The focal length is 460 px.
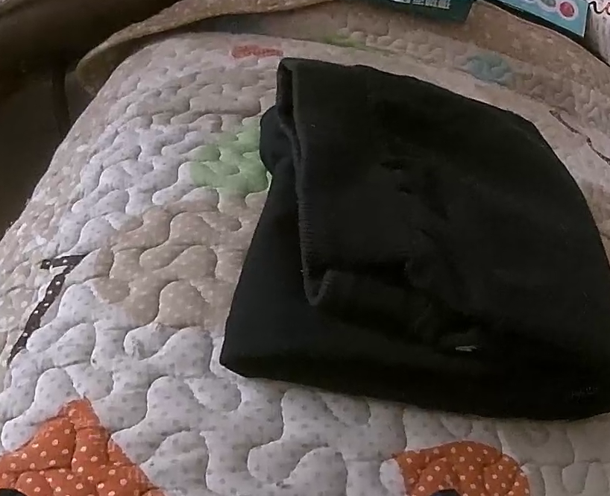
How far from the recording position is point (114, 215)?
21.5 cm

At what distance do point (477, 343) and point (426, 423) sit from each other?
37mm

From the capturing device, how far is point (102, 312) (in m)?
0.17

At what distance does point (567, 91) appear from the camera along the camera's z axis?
1.652 ft

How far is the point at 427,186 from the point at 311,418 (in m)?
0.10

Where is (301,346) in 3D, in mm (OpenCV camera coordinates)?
(-1, 32, 149)

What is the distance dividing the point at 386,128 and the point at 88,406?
0.17 metres

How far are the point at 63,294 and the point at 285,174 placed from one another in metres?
0.11

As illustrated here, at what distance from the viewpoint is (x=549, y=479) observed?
0.16 metres

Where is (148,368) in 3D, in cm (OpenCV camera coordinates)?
(-5.7, 4.3, 15.6)

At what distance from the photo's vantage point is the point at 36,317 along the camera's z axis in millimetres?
171

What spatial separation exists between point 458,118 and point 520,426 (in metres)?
0.15

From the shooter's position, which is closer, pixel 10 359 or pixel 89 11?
pixel 10 359

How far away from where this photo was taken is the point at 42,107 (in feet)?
3.19

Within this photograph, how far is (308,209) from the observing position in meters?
0.16

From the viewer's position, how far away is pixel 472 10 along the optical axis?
1.625 feet

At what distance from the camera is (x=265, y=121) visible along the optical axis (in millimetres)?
254

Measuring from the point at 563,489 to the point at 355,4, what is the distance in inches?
19.50

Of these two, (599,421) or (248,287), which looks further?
(599,421)

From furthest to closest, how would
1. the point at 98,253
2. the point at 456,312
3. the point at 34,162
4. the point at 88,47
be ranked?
the point at 34,162, the point at 88,47, the point at 98,253, the point at 456,312

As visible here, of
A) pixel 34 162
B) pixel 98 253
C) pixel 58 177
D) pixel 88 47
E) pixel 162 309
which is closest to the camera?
pixel 162 309

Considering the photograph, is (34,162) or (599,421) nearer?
(599,421)

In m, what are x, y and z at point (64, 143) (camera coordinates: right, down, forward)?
(-0.172, -0.086, 0.303)
